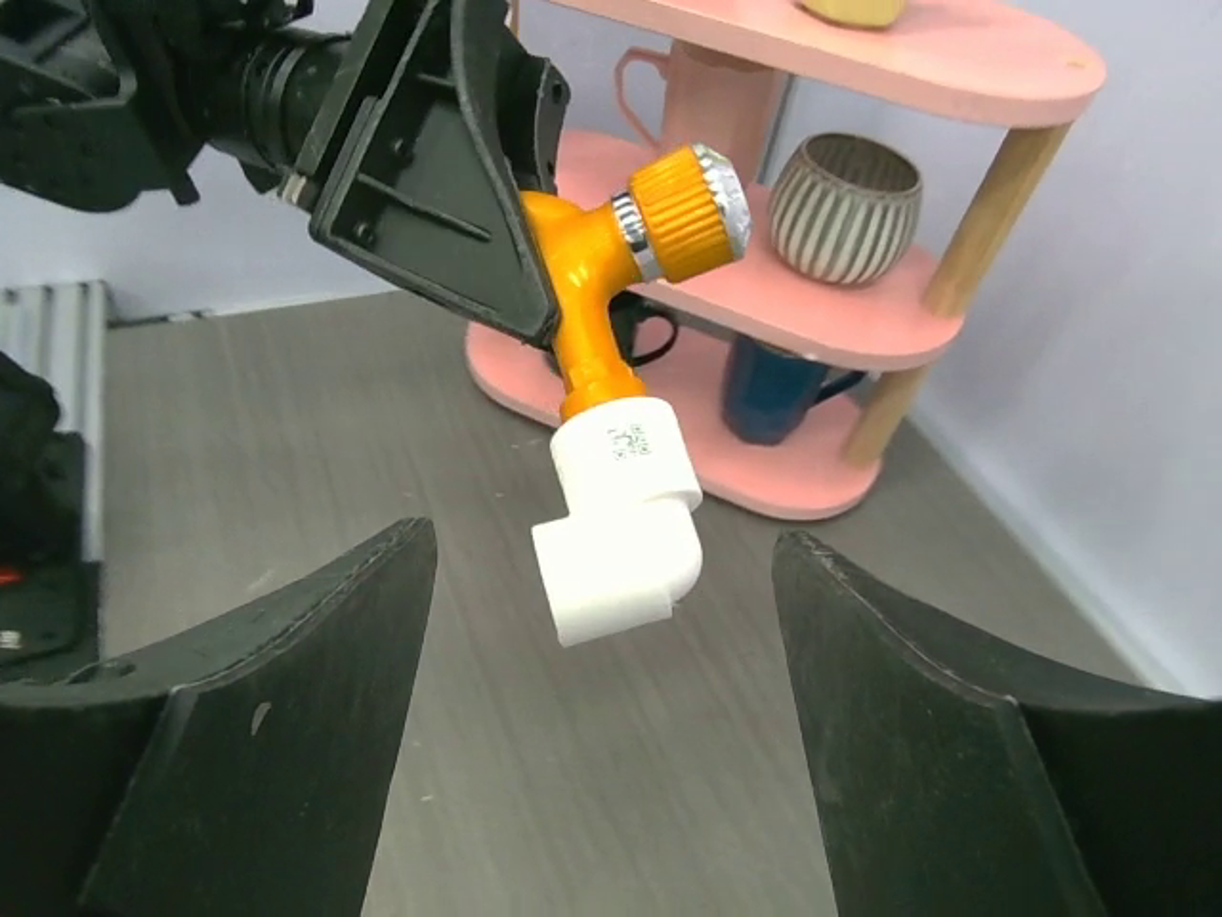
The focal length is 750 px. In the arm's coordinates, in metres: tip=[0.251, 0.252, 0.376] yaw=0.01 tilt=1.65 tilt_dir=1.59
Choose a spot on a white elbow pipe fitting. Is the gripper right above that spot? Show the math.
White elbow pipe fitting: at (621, 558)
Spot straight below the gripper: below the picture
Gap right in the picture ≈ 0.010 m
Gap up in the picture ≈ 0.027 m
Picture right, in the arm's axes = (cos(yaw), sin(yaw)) = (cos(0.01), sin(0.01)) = (1.000, 0.010)
Picture up, in the arm's axes = (-sin(yaw), cos(yaw)) = (-0.010, 1.000)
Move = gap right × picture right + gap up × picture up = 0.010 × (1.000, 0.010) + 0.027 × (-0.010, 1.000) = (0.010, 0.027) m
New position = tip + move = (0.251, 0.252) + (0.010, 0.027) = (0.261, 0.279) m
Length of the move = √(0.010² + 0.027²) = 0.029 m
Lined up (within 0.02 m)? 0.029 ≥ 0.02, so no
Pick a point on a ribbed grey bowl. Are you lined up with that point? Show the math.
Ribbed grey bowl: at (846, 191)
Spot straight below the gripper: below the picture
Gap right in the picture ≈ 0.163 m
Gap up in the picture ≈ 0.355 m
Picture right, in the arm's axes = (cos(yaw), sin(yaw)) = (cos(0.01), sin(0.01)) = (1.000, 0.010)
Picture up, in the arm's axes = (-sin(yaw), cos(yaw)) = (-0.010, 1.000)
Move = gap right × picture right + gap up × picture up = 0.163 × (1.000, 0.010) + 0.355 × (-0.010, 1.000) = (0.159, 0.357) m
New position = tip + move = (0.251, 0.252) + (0.159, 0.357) = (0.410, 0.609) m
Length of the move = √(0.159² + 0.357²) = 0.391 m
Lined up (within 0.02 m)? 0.391 ≥ 0.02, so no
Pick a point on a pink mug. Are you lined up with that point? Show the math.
Pink mug: at (722, 100)
Spot straight below the gripper: below the picture
Gap right in the picture ≈ 0.085 m
Gap up in the picture ≈ 0.427 m
Picture right, in the arm's axes = (cos(yaw), sin(yaw)) = (cos(0.01), sin(0.01)) = (1.000, 0.010)
Picture up, in the arm's axes = (-sin(yaw), cos(yaw)) = (-0.010, 1.000)
Move = gap right × picture right + gap up × picture up = 0.085 × (1.000, 0.010) + 0.427 × (-0.010, 1.000) = (0.081, 0.428) m
New position = tip + move = (0.251, 0.252) + (0.081, 0.428) = (0.332, 0.680) m
Length of the move = √(0.081² + 0.428²) = 0.436 m
Lined up (within 0.02 m)? 0.436 ≥ 0.02, so no
